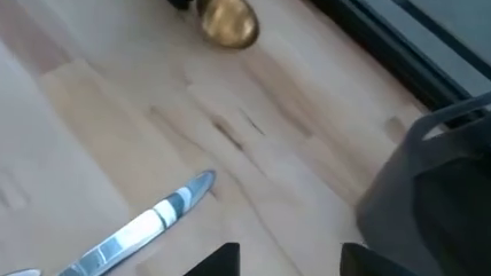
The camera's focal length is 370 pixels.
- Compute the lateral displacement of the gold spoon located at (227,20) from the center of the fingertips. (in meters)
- Close to 0.036 m to the left.
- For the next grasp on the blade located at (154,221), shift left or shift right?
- I'd say left.
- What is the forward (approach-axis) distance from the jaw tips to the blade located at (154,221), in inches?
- The blade located at (154,221) is 4.3 in ahead.
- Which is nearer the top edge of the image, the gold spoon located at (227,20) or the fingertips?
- The gold spoon located at (227,20) is closer to the top edge than the fingertips.
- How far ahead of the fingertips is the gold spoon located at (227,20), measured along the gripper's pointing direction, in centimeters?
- 22.6 cm ahead.
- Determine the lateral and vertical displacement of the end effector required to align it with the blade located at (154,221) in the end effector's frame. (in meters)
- The gripper should go 0.075 m to the left and 0.039 m down.
